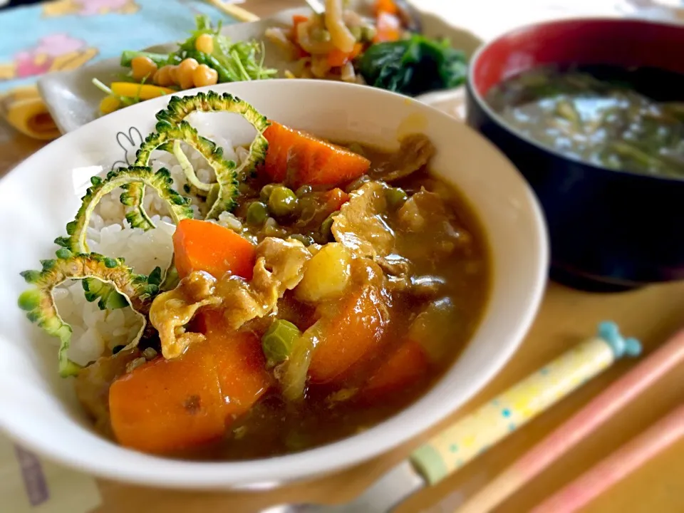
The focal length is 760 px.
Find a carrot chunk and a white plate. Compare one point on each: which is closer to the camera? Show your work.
Carrot chunk: at (189, 393), depth: about 19.8 cm
White plate: at (87, 97), depth: about 35.7 cm
Comparison: 19.8 < 35.7
Closer: carrot chunk
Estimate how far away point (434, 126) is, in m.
0.258
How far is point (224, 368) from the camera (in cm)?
20.3
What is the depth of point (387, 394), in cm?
20.9
